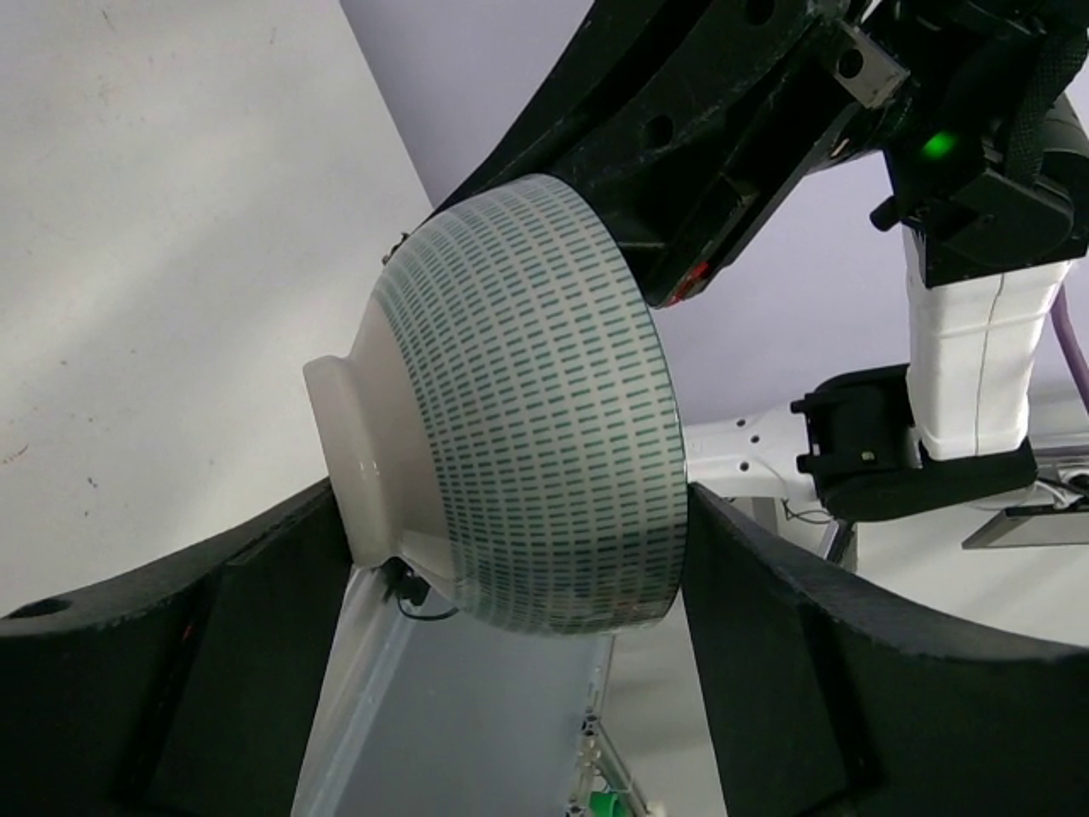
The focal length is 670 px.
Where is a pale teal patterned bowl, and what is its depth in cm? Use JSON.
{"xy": [497, 412], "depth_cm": 11.6}
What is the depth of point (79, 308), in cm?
35.1
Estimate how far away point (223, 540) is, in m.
0.104
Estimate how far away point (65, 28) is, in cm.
36.4
